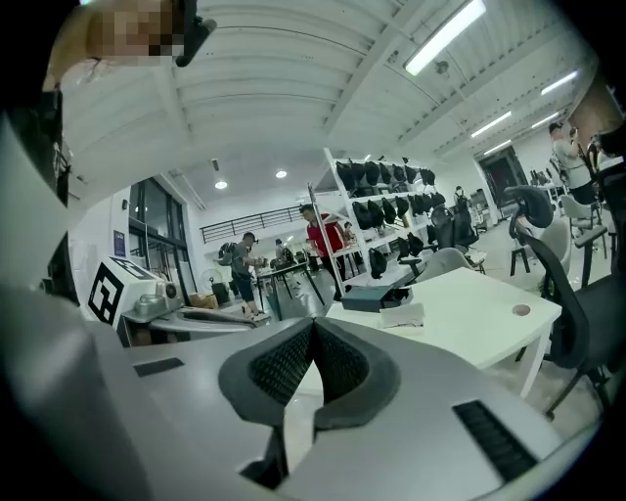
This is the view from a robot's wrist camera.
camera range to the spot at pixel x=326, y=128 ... 1.9 meters.
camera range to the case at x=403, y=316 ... 0.5 meters.
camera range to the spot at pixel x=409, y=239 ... 1.4 meters.
